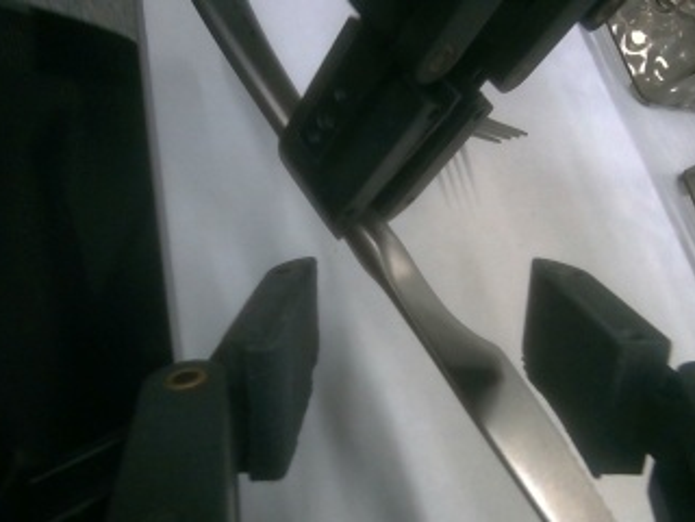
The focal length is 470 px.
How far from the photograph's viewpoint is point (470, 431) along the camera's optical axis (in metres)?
0.150

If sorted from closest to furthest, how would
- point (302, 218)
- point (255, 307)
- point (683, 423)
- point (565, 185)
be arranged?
point (683, 423)
point (255, 307)
point (302, 218)
point (565, 185)

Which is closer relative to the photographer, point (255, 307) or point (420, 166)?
point (255, 307)

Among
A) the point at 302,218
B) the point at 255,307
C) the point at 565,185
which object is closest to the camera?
the point at 255,307

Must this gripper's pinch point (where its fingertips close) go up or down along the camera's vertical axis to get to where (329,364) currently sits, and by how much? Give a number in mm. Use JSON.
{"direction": "down", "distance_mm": 24}

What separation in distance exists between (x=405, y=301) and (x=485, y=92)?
0.536 feet

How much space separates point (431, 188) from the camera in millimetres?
182

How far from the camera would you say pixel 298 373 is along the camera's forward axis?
0.080 meters

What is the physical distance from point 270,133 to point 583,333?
12.2 centimetres

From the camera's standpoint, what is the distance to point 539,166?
0.211m

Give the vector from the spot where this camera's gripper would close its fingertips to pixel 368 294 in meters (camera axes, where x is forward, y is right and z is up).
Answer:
(0.043, -0.010, -0.004)

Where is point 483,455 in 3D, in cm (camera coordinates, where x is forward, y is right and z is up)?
(14.9, 4.4, -6.3)

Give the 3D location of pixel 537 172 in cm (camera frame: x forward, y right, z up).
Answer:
(20.9, 8.6, 4.0)

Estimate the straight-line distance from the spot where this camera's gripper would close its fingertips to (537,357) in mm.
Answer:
31

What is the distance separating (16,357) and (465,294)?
5.96 inches

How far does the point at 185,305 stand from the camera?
13.3 centimetres

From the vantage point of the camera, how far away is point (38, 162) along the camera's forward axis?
0.611ft

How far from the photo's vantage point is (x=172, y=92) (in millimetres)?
156

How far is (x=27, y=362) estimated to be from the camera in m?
0.159

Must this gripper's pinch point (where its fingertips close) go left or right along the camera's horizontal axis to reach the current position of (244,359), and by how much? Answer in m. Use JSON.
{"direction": "left", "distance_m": 0.031}

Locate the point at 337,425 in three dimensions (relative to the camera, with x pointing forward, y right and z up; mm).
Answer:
(136, -3, -47)

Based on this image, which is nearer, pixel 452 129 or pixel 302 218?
pixel 452 129

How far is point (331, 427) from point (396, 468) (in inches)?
0.92

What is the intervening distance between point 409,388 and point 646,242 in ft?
0.507

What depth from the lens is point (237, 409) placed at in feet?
0.223

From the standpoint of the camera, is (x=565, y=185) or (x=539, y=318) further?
(x=565, y=185)
